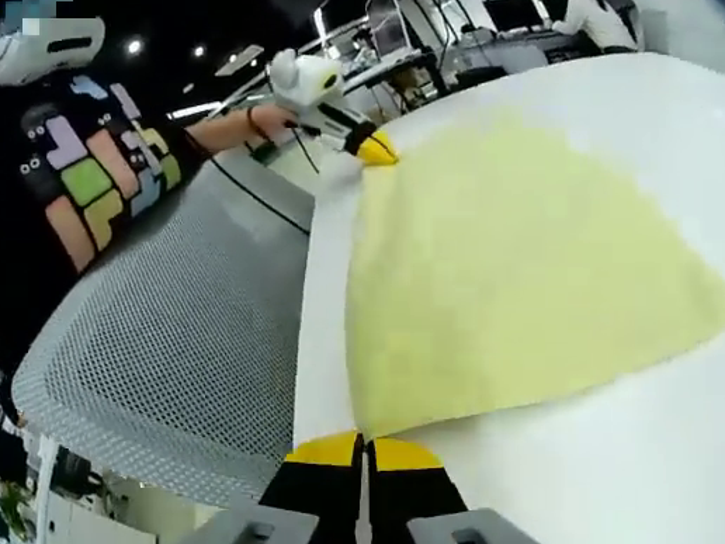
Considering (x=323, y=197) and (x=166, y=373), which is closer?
(x=166, y=373)

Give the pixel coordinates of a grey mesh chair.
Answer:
(160, 354)

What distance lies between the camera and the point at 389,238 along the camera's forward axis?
0.773 feet

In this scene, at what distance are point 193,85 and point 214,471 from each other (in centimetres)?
561.8

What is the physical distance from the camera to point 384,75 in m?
0.62

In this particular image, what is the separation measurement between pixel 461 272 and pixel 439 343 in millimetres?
49

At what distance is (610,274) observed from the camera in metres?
0.11

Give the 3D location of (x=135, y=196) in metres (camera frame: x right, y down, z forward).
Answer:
(-0.211, -0.077, 0.212)

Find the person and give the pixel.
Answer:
[90,159]

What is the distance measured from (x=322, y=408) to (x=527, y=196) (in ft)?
0.65

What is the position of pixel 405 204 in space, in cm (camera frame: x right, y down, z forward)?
(3.9, -6.2, 26.5)

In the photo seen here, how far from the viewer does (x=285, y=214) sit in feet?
1.19

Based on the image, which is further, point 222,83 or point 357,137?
point 222,83

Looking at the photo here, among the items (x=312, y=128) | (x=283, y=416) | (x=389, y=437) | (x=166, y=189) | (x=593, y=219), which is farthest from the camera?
(x=312, y=128)

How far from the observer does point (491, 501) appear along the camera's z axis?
0.256 ft

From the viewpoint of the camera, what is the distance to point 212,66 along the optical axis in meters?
3.63

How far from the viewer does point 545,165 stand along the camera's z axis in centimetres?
20.6

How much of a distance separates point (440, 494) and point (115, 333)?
0.733 ft

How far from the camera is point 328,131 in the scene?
1.118 ft
